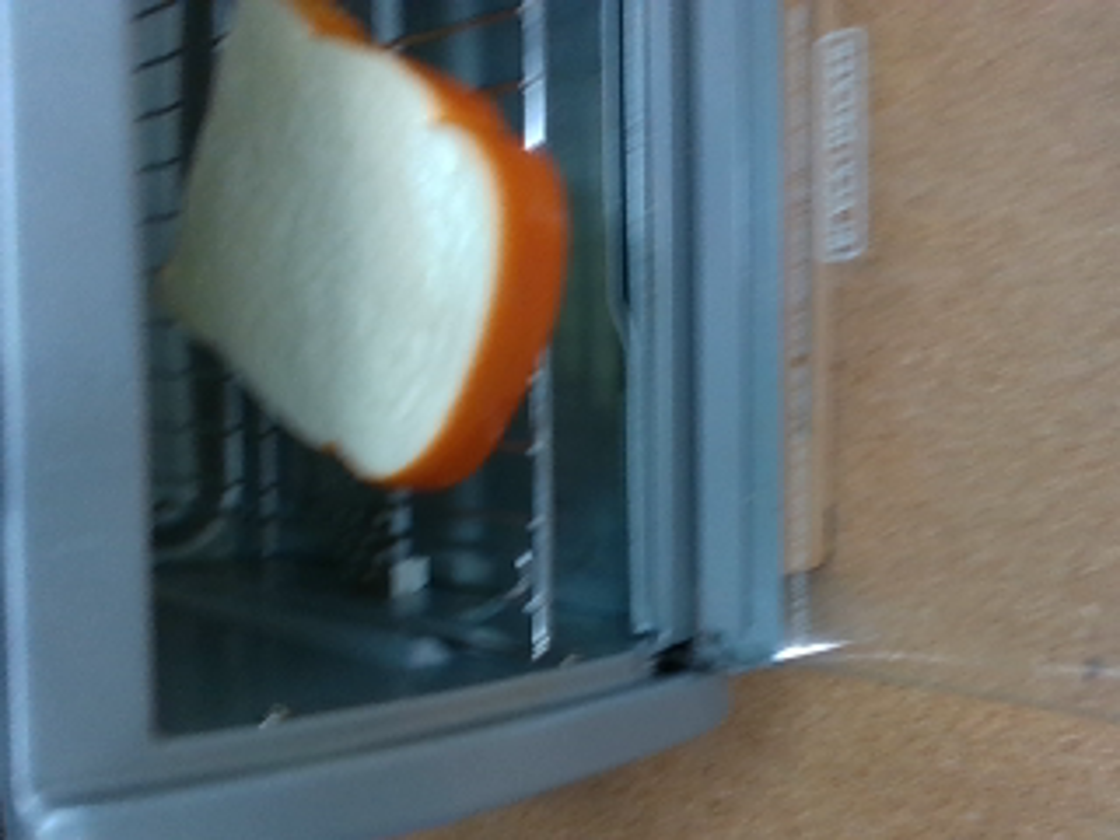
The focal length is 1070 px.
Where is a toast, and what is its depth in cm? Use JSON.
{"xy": [351, 229], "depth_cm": 26.7}
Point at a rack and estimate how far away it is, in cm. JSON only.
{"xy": [351, 526], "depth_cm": 36.7}
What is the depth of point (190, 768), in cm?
20.8
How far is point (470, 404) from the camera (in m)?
0.251
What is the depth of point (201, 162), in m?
0.312
